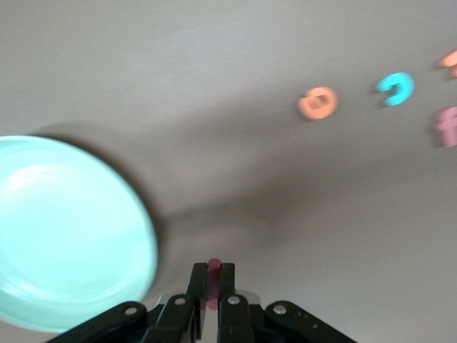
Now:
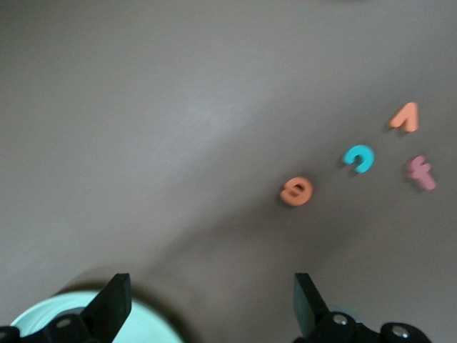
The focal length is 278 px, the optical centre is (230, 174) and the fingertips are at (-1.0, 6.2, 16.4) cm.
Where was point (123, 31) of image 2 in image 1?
out of view
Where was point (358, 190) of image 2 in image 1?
[379, 124]
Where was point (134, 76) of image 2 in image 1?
out of view
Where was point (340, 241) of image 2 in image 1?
[340, 172]
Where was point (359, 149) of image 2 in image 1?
[399, 78]
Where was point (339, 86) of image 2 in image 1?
out of view
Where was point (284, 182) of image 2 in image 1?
[309, 89]
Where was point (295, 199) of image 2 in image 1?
[312, 111]
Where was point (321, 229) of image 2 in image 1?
[326, 154]
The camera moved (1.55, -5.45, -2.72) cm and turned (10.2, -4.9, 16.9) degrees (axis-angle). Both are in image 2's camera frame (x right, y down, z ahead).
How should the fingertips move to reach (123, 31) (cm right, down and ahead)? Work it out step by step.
Match in image 1: out of view, so can't triangulate
Depth ≈ 24.5 cm
Right of the camera ≈ -9.5 cm
Down from the camera ≈ -12.8 cm
Offset = (right, down, depth) - fingertips = (-9.5, -12.8, 24.5) - (-1.0, 6.2, 16.4) = (-8.5, -19.0, 8.1) cm
If I closed now, would that point be between the fingertips? no
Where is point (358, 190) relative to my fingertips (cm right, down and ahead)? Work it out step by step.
Match in image 1: (379, 124)
Lens distortion: small
With the camera's turn undone = (379, 124) rotated by (-10.2, 4.9, -16.9) degrees = (391, 127)
Disparity in y = 127 - 190 = -63 px
Pixels from centre = 127 - 174 = -47 px
Depth = (focal length × move down - pixels from centre × move ahead) / disparity = (278 × (-5.45) - (-47) × (-2.72)) / (-63) = (-1515.1 - 127.84) / (-63) = -1642.94 / (-63) = 26.1 cm
Right of the camera = (x - centre x) × depth / focal length = (358 - 230) × 26.1 / 278 = 12.0 cm
Down from the camera = (y - centre y) × depth / focal length = (190 - 174) × 26.1 / 278 = 1.5 cm
Offset = (right, down, depth) - fingertips = (12.0, 1.5, 26.1) - (-1.0, 6.2, 16.4) = (13.0, -4.7, 9.7) cm
If I closed now, would that point be between the fingertips? no
